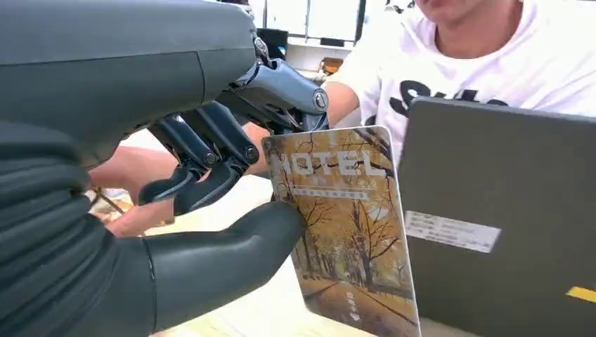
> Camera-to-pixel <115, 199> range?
The depth is 19.3 inches.
